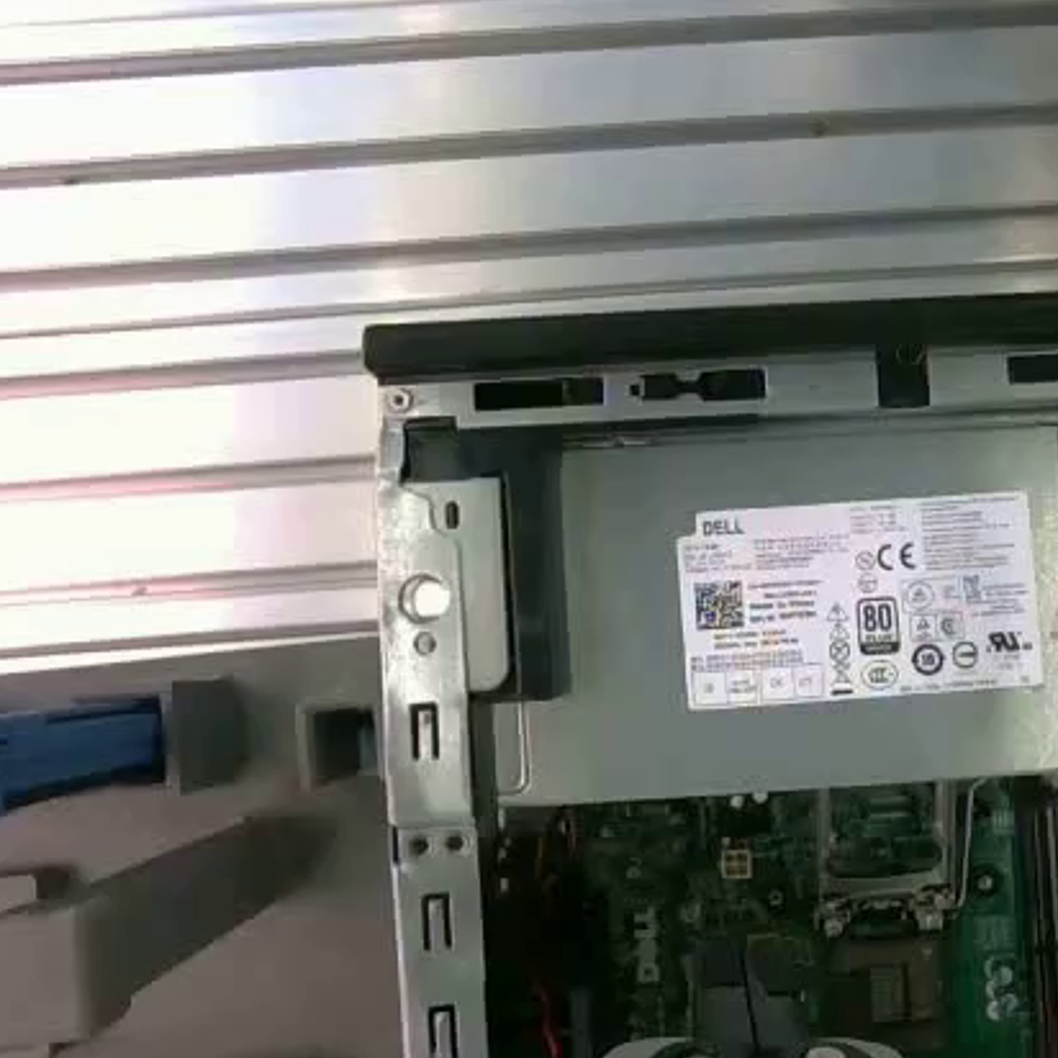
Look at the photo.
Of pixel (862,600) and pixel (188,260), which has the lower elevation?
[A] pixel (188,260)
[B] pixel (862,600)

A

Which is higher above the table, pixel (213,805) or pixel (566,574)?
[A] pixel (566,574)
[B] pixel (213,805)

A

